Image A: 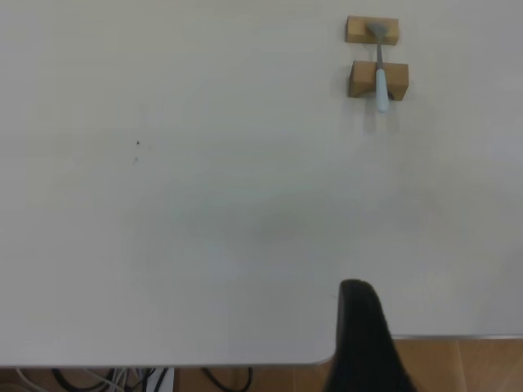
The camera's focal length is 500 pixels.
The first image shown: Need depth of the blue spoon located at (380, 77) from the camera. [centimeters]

52.7 cm.

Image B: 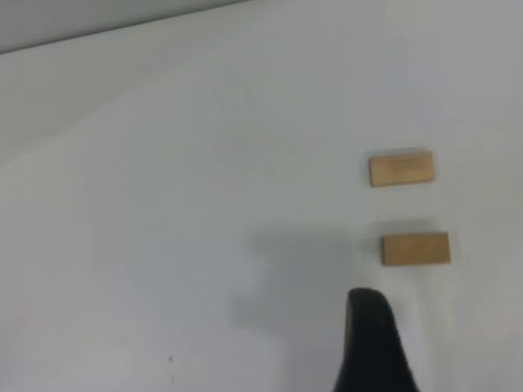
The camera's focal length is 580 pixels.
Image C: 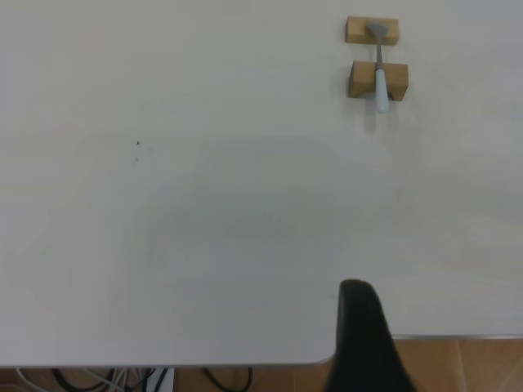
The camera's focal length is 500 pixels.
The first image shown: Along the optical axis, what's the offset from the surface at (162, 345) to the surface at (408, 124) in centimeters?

11.0 cm.

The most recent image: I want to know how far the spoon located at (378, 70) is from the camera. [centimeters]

53.7 cm.

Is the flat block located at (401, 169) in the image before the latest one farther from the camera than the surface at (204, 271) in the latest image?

Yes.

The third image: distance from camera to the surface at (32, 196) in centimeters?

51.2 cm.

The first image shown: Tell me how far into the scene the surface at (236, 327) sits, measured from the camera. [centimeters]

45.7 cm.

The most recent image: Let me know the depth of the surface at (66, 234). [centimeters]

49.4 cm.

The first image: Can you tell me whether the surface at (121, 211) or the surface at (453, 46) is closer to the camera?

The surface at (121, 211).

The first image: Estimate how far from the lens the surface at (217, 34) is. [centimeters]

61.4 cm.

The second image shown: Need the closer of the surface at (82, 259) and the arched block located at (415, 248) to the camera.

The arched block located at (415, 248).

